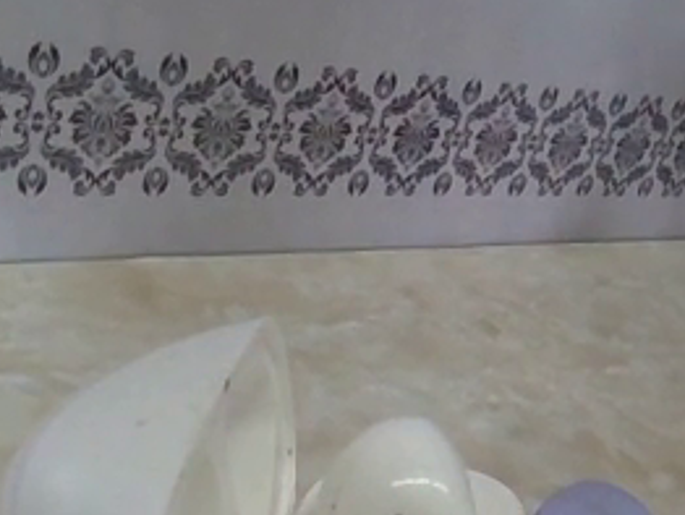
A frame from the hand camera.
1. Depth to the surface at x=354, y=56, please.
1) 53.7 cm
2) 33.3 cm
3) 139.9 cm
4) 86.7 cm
1) 53.7 cm
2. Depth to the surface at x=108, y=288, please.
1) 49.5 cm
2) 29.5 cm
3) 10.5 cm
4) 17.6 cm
1) 49.5 cm
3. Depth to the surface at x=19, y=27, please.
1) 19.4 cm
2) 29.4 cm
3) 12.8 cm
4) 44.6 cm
4) 44.6 cm
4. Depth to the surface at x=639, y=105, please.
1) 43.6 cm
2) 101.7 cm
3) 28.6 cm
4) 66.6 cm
4) 66.6 cm
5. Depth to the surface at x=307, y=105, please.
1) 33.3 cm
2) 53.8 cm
2) 53.8 cm
